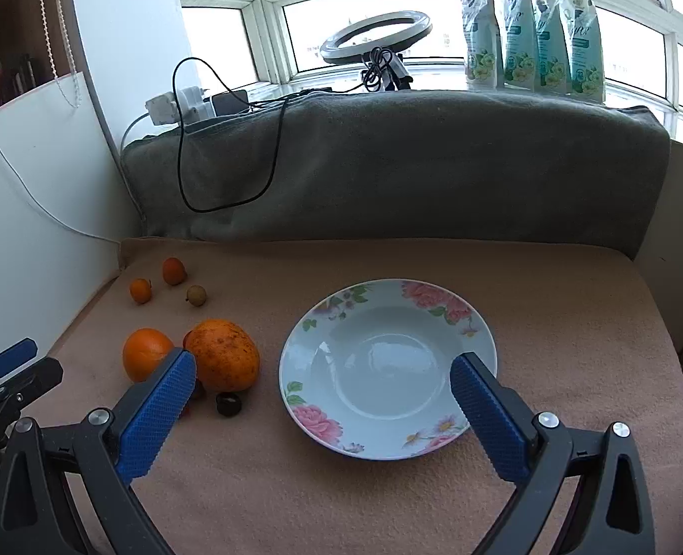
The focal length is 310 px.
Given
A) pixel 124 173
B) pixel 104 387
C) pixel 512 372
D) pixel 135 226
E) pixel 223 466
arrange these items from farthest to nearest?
pixel 135 226 → pixel 124 173 → pixel 104 387 → pixel 512 372 → pixel 223 466

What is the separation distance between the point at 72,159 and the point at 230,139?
313 mm

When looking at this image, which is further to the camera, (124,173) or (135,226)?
(135,226)

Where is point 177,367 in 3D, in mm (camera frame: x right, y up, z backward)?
(-55, -31, -91)

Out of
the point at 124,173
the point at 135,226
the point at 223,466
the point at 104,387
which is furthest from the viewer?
the point at 135,226

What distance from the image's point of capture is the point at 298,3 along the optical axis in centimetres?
76.8

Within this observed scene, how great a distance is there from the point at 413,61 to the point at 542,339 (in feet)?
3.179

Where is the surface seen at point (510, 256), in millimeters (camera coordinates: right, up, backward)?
(204, 23, -332)

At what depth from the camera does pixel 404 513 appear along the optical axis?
16.6cm

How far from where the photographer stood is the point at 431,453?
0.653ft

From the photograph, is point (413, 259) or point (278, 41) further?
point (278, 41)

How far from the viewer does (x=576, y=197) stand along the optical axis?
10.93 inches

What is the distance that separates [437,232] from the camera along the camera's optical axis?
1.195ft

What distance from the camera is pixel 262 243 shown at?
17.04 inches

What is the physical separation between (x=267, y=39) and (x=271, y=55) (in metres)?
0.065

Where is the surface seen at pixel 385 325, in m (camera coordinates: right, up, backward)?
(0.043, -0.046, -0.296)

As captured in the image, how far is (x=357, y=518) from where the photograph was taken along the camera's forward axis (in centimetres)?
16.8

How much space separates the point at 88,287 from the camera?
410 mm

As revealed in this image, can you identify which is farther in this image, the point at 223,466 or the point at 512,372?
the point at 512,372

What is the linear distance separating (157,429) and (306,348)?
0.204 metres

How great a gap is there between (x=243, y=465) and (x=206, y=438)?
1.88 inches

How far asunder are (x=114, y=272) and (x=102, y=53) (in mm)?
429

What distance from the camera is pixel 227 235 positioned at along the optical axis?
0.435 m
